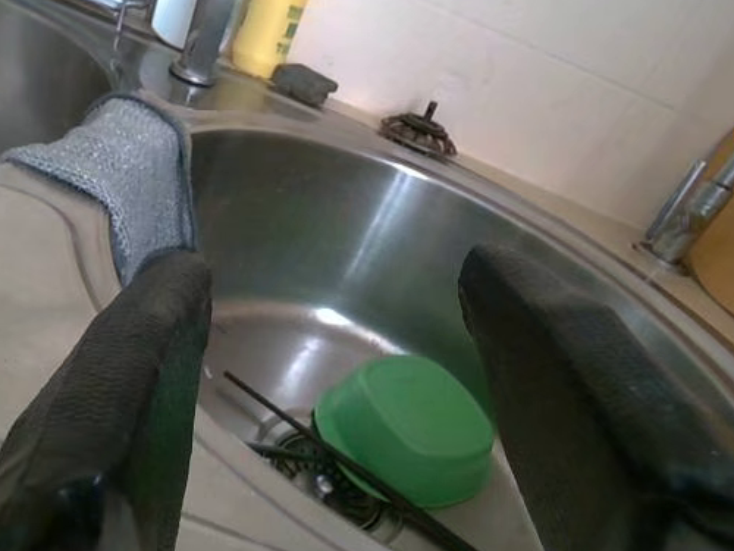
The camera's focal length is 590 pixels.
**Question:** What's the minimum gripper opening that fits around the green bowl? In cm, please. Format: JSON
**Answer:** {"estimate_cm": 12.7}

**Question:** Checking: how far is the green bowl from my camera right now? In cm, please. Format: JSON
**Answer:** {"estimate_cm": 44.1}

